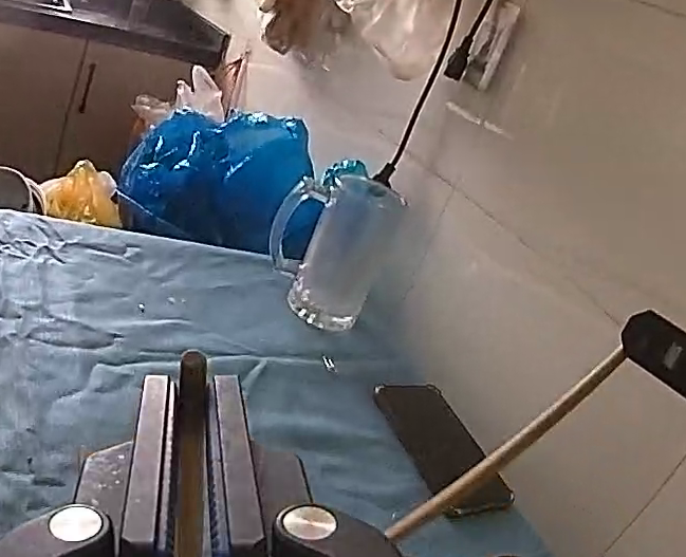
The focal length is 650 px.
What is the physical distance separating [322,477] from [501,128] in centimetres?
48.5

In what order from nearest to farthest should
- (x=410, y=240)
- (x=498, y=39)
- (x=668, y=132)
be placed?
(x=668, y=132) → (x=498, y=39) → (x=410, y=240)

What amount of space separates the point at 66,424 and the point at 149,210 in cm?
58.9

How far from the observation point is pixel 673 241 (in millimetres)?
568

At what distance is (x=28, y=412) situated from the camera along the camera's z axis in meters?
0.397

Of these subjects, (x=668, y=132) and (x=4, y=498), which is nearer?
(x=4, y=498)

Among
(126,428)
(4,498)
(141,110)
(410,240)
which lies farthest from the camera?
(141,110)

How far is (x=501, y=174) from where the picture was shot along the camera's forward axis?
2.502ft

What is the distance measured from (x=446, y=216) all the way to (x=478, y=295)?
120 mm

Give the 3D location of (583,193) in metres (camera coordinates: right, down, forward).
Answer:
(0.262, -0.084, 0.661)

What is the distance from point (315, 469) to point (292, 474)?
0.406m

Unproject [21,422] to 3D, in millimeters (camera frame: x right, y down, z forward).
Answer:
(-208, 100, 387)

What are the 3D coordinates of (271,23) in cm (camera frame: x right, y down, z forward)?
(-12.4, -48.3, 116.7)

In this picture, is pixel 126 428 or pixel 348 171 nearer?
pixel 126 428

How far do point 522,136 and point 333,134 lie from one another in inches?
16.69

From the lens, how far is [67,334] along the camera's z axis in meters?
0.490

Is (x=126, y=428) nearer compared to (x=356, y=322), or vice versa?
(x=126, y=428)

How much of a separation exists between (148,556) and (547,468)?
652 millimetres

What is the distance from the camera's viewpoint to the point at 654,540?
53.3 centimetres

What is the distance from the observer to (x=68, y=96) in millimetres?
1420

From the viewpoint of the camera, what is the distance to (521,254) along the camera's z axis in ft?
2.387

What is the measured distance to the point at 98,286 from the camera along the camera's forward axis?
570 mm

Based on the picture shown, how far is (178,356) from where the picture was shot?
21.00 inches
